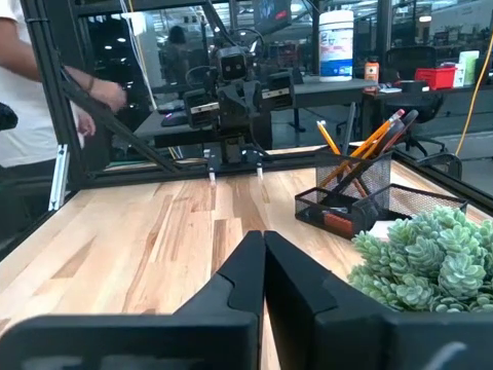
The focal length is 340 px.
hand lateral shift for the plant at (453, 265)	right by 10.7 cm
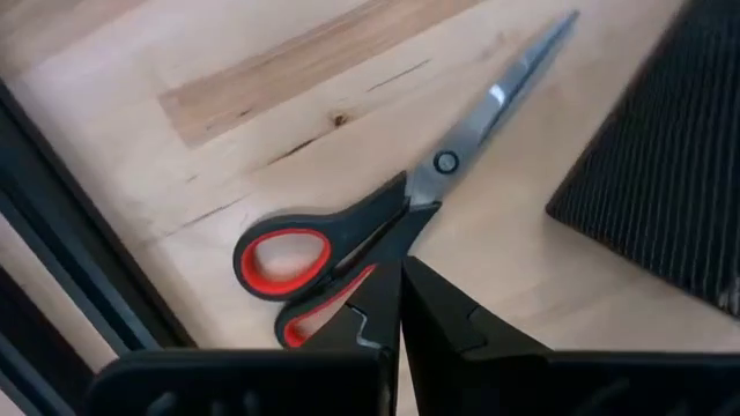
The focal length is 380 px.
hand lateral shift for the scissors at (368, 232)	left by 1.2 cm
